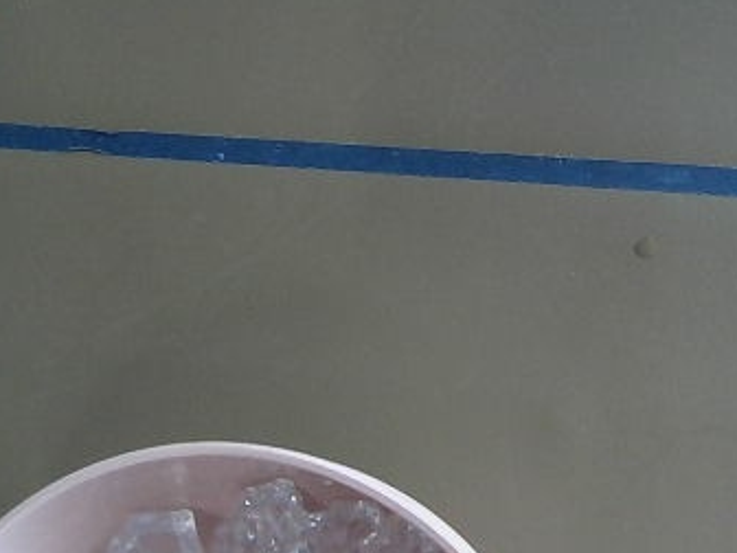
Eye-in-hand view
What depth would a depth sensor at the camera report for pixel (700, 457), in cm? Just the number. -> 34.2
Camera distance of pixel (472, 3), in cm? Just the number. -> 36.9
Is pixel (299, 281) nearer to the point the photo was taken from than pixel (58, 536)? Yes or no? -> No.
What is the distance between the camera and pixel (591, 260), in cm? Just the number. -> 35.5
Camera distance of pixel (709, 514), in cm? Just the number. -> 34.1
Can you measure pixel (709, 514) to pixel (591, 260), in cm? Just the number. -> 9.7
